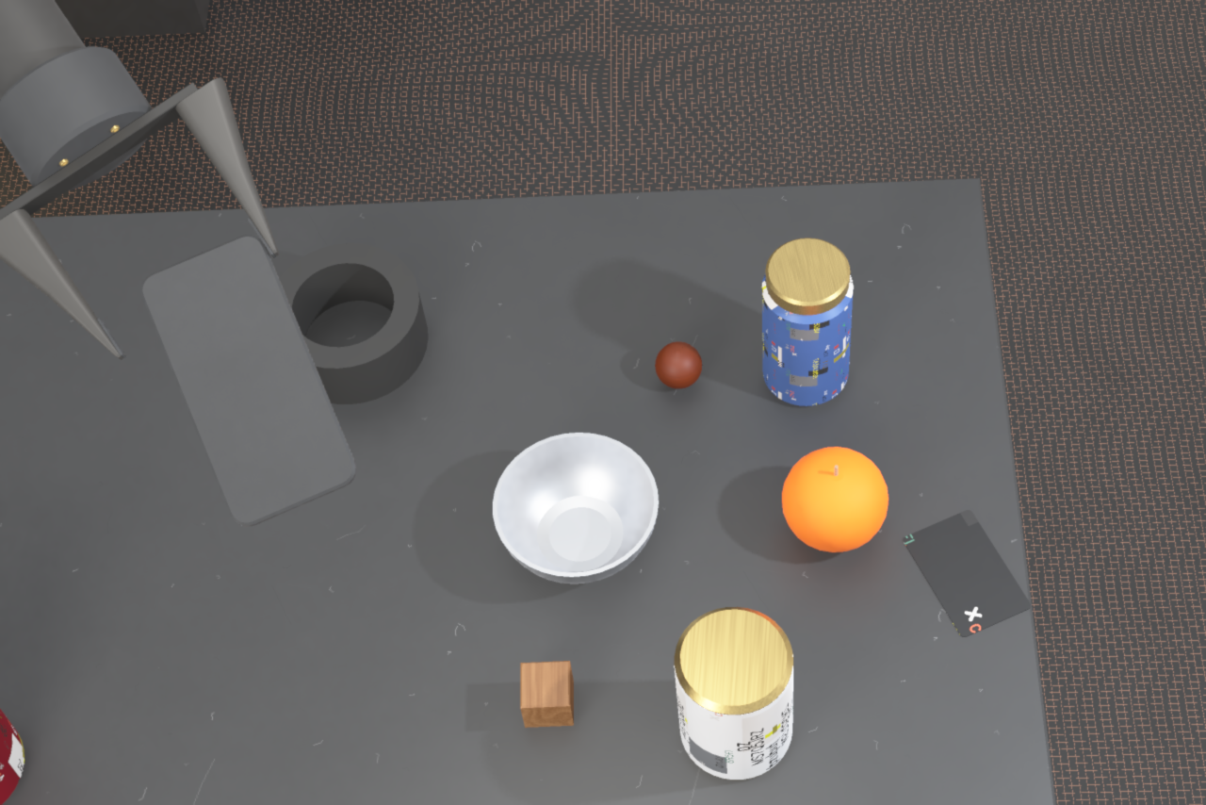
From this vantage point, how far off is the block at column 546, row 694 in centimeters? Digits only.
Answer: 139
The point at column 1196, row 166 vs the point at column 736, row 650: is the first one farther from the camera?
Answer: yes
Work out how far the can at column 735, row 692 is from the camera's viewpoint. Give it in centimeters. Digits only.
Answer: 130
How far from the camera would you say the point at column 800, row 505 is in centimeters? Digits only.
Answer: 143
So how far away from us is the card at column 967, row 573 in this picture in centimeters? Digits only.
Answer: 145
